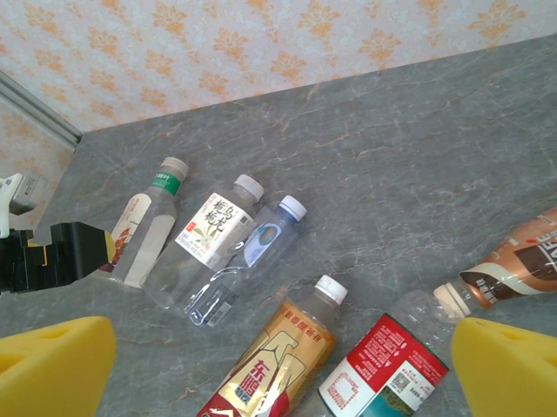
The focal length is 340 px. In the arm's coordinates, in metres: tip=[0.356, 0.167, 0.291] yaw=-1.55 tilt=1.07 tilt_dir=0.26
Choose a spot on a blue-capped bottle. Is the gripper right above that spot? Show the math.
Blue-capped bottle: at (215, 293)
Going straight down, the gripper lands at: (392, 387)
Gap right in the image: about -0.174 m
Gap up in the image: about 0.098 m
Image right, in the arm's axes = (cos(yaw), sin(yaw)) = (cos(-1.55), sin(-1.55)) = (0.021, -1.000)
Image up, in the arm's axes = (-sin(yaw), cos(yaw)) = (1.000, 0.021)
Move = gap right * image right + gap up * image up = -0.174 * (0.021, -1.000) + 0.098 * (1.000, 0.021) = (0.094, 0.176) m
Goal = tip + move = (0.356, 0.167) + (0.094, 0.176) = (0.450, 0.343) m
Distance to move = sqrt(0.094^2 + 0.176^2) = 0.200 m
Lined up (within 0.02 m)? 0.200 >= 0.02, so no
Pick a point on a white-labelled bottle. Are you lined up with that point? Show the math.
White-labelled bottle: at (223, 221)
Going straight down, the gripper lands at: (392, 387)
Gap right in the image: about -0.173 m
Gap up in the image: about 0.188 m
Image right, in the arm's axes = (cos(yaw), sin(yaw)) = (cos(-1.55), sin(-1.55)) = (0.021, -1.000)
Image up, in the arm's axes = (-sin(yaw), cos(yaw)) = (1.000, 0.021)
Move = gap right * image right + gap up * image up = -0.173 * (0.021, -1.000) + 0.188 * (1.000, 0.021) = (0.184, 0.177) m
Goal = tip + move = (0.356, 0.167) + (0.184, 0.177) = (0.540, 0.344) m
Distance to move = sqrt(0.184^2 + 0.177^2) = 0.255 m
Lined up (within 0.02 m)? 0.255 >= 0.02, so no
